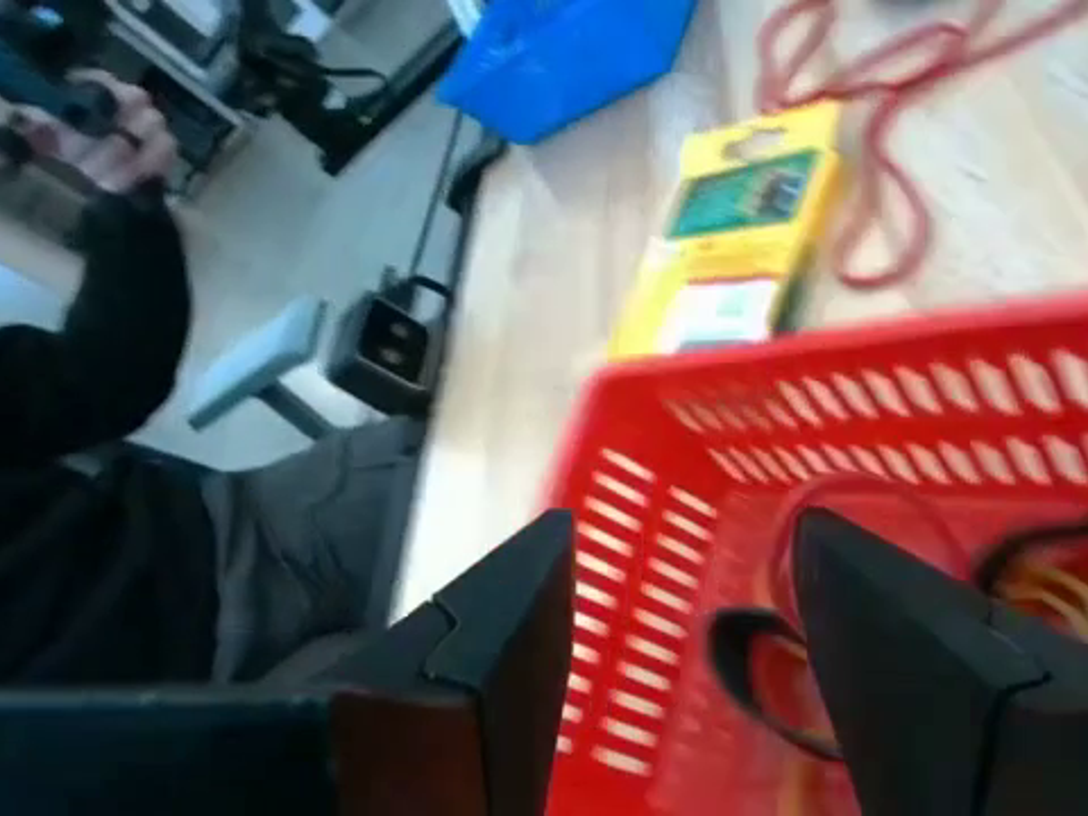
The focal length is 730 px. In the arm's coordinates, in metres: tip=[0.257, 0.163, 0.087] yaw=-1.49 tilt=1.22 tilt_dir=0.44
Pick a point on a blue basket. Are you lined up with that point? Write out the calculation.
Blue basket: pixel (558, 55)
Spot straight below the gripper: (925, 685)
Offset right in the image ≈ -0.080 m
Offset up in the image ≈ 0.338 m
Image right, in the arm's axes = (cos(yaw), sin(yaw)) = (cos(-1.49), sin(-1.49)) = (0.081, -0.997)
Image up, in the arm's axes = (-sin(yaw), cos(yaw)) = (0.997, 0.081)
Move = offset right · image right + offset up · image up = -0.080 · (0.081, -0.997) + 0.338 · (0.997, 0.081) = (0.331, 0.107) m
Target = tip + move = (0.257, 0.163) + (0.331, 0.107) = (0.588, 0.270) m
Length of the move = √(0.331² + 0.107²) = 0.348 m
Lined up (within 0.02 m)? 0.348 ≥ 0.02, so no
